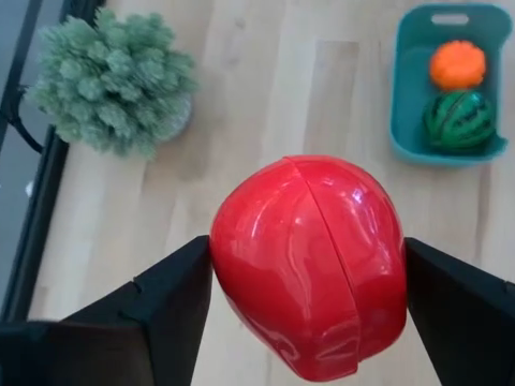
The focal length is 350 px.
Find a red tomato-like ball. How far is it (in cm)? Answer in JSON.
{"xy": [308, 263], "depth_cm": 8.4}
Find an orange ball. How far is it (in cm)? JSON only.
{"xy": [458, 64], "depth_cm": 34.1}
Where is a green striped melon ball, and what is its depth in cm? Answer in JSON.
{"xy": [459, 118], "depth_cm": 31.4}
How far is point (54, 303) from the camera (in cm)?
41.4
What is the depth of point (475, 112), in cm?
31.1
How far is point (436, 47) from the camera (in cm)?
38.2
